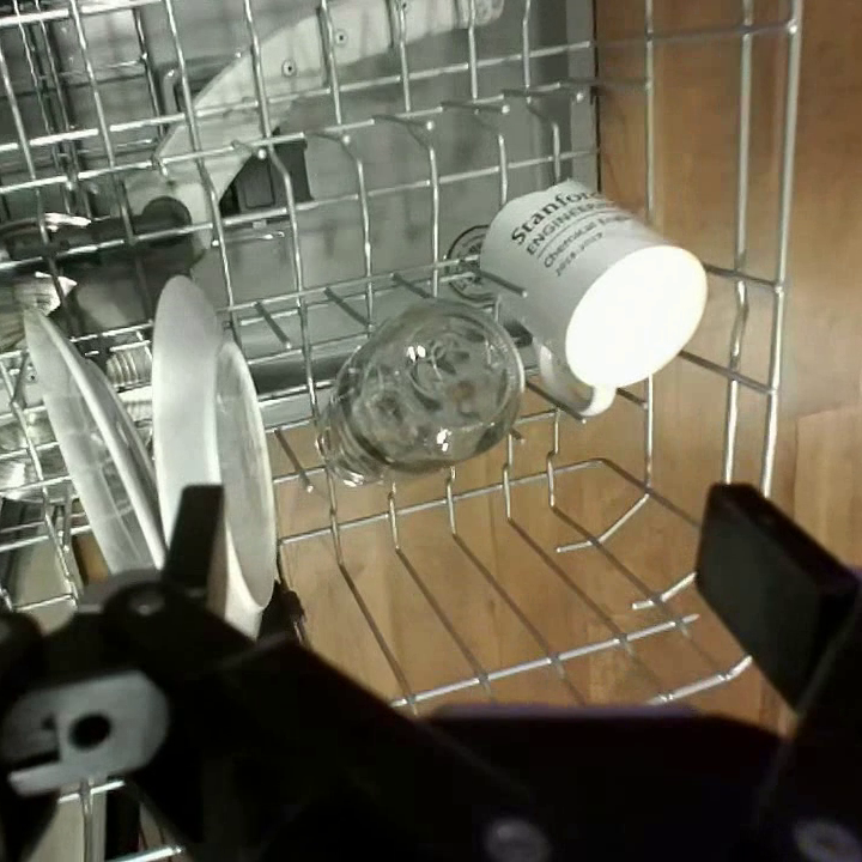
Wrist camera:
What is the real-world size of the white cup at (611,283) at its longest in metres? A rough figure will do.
around 0.12 m
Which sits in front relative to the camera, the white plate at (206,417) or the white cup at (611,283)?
the white plate
